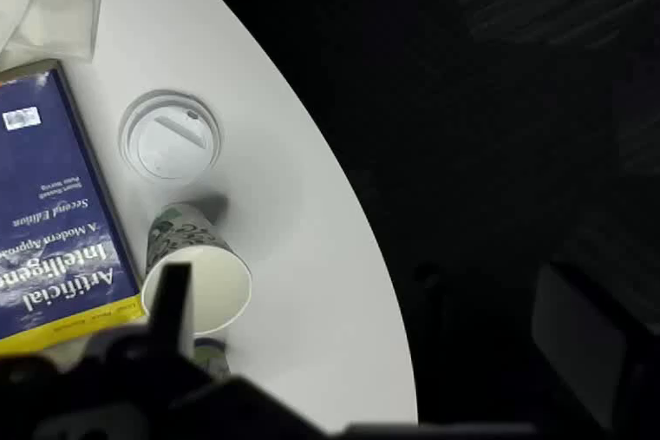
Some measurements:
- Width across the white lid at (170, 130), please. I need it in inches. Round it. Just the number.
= 3
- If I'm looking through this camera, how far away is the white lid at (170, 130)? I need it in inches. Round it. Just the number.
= 22
